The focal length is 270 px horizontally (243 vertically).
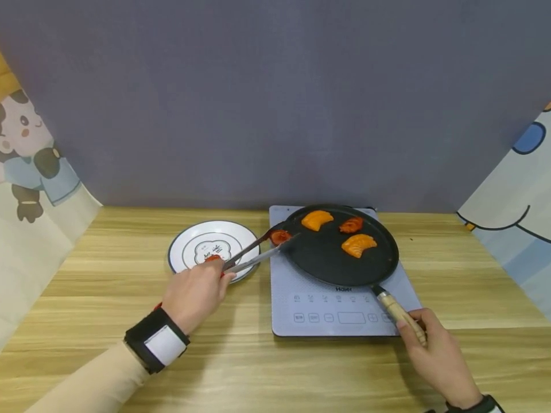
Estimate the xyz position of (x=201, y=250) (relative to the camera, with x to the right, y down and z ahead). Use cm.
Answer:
(-16.7, 11.1, 60.5)

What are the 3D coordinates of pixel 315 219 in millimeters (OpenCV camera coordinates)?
(93, 34, 628)

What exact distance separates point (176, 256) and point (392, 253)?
1.529 feet

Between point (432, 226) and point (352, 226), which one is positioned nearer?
point (352, 226)

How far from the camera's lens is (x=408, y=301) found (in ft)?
1.64

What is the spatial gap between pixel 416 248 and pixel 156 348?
2.022 feet

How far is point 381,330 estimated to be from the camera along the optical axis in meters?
0.46

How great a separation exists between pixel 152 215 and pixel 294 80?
0.50 meters

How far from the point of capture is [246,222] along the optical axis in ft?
2.31

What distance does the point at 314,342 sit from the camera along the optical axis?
1.546ft

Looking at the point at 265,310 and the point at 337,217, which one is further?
the point at 337,217

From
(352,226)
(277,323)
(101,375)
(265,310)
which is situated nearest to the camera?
(101,375)

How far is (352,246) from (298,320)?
0.679ft

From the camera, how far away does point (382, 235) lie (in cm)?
61.6

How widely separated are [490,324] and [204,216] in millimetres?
679

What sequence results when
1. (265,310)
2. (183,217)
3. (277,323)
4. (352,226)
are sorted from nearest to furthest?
(277,323)
(265,310)
(352,226)
(183,217)

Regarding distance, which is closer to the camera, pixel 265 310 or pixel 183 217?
pixel 265 310

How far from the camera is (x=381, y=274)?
0.54m

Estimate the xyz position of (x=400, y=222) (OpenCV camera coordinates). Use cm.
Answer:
(34.6, 4.9, 74.7)

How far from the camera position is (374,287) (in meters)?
0.49

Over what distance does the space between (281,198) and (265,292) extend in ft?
0.88

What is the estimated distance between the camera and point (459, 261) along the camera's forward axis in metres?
0.66

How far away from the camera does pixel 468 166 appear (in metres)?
0.68
